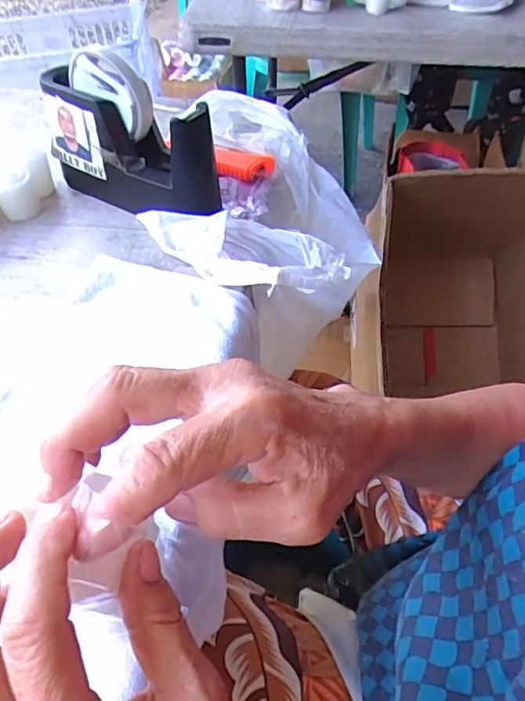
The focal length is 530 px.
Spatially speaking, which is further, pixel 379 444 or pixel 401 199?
pixel 401 199

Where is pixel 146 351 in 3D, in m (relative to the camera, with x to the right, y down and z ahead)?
(-0.087, 0.001, 0.399)

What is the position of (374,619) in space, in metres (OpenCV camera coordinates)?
(0.084, 0.202, 0.397)

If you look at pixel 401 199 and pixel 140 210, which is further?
pixel 401 199

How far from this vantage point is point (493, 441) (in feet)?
0.995

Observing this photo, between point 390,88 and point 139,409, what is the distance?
1.545 m

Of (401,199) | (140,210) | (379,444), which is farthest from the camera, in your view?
(401,199)

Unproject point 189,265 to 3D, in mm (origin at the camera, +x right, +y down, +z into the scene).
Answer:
(-64, -74, 462)

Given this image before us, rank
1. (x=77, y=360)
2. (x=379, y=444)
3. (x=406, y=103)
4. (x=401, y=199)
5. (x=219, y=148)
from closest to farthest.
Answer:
(x=379, y=444)
(x=77, y=360)
(x=219, y=148)
(x=401, y=199)
(x=406, y=103)

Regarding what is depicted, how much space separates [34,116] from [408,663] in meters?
0.763

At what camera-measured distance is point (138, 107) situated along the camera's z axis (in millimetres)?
475

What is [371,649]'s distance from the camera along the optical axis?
1.242 ft

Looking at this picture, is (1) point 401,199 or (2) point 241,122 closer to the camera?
(2) point 241,122

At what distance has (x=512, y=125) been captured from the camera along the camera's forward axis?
57.35 inches

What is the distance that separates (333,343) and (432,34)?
0.545 m

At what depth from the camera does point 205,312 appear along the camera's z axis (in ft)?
1.375

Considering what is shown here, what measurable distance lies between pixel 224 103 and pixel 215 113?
24mm

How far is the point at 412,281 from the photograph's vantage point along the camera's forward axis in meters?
0.935

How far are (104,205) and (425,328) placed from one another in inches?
23.93

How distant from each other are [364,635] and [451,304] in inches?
26.72

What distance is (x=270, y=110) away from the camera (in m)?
0.589

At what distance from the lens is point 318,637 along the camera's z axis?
0.409 meters

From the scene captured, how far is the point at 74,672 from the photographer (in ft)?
0.513
